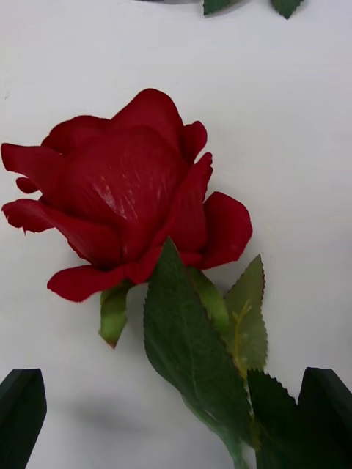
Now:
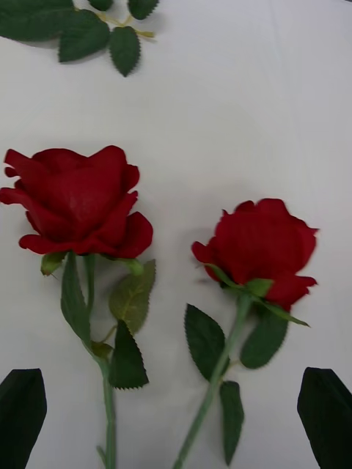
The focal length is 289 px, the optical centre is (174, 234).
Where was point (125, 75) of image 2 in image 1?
[286, 17]
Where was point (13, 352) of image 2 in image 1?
[153, 388]
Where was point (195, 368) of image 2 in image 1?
out of view
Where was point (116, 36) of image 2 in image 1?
out of view
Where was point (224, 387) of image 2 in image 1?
out of view
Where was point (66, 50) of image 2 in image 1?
out of view
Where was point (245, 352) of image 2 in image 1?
out of view
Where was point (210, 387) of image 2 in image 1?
out of view
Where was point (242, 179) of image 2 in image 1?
out of view
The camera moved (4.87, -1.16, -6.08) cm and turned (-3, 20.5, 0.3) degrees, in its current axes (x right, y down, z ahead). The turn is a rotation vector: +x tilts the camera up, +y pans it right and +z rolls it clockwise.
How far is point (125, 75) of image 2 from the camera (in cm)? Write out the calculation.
Match in image 1: (286, 17)
Lens distortion: too large to triangulate
Depth ≈ 25.4 cm
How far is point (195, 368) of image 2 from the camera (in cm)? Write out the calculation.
Match in image 1: out of view, so can't triangulate
Depth ≈ 21.9 cm
